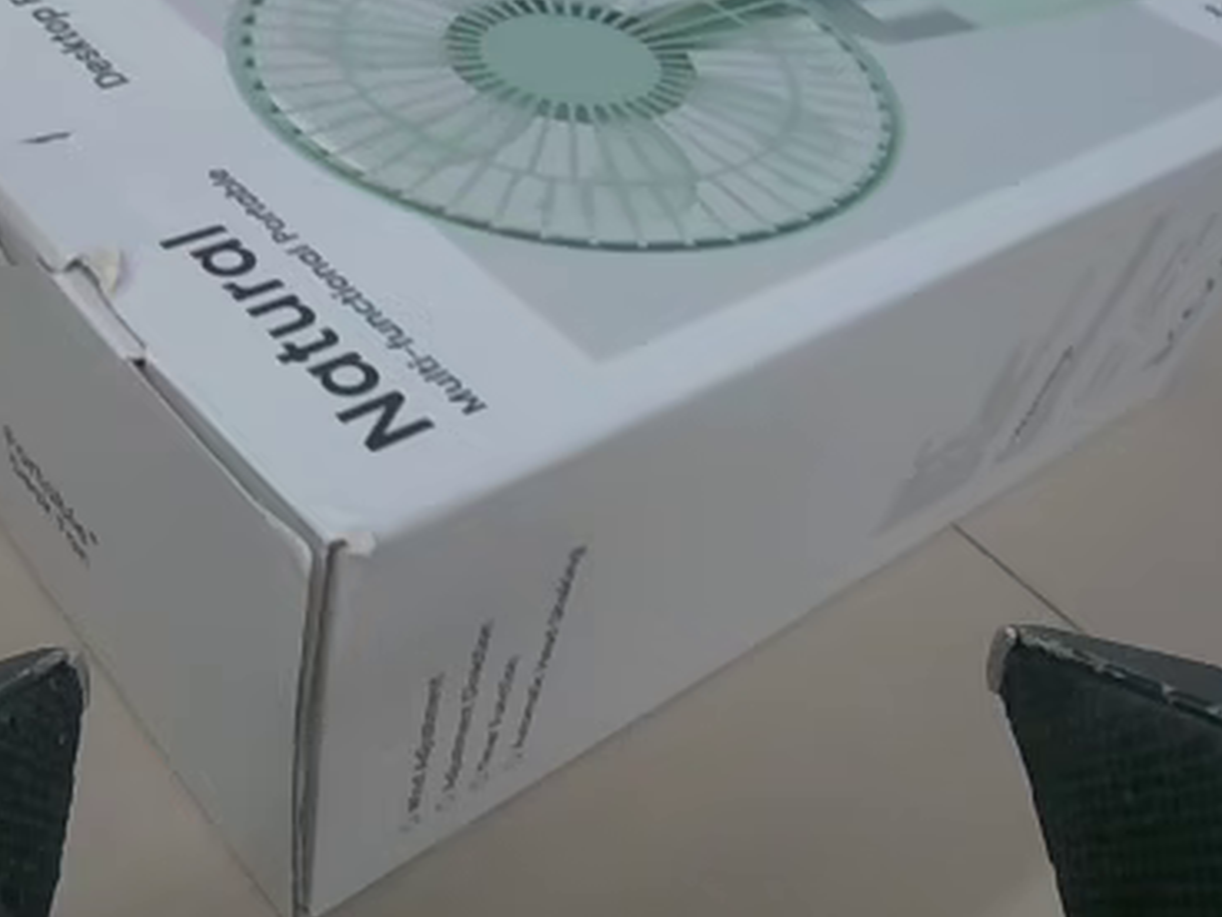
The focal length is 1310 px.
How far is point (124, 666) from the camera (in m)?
0.215
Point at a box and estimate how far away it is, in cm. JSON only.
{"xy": [446, 294], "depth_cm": 17.0}
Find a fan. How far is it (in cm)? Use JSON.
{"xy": [536, 78], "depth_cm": 20.9}
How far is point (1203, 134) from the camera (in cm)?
23.2
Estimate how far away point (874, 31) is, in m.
0.236
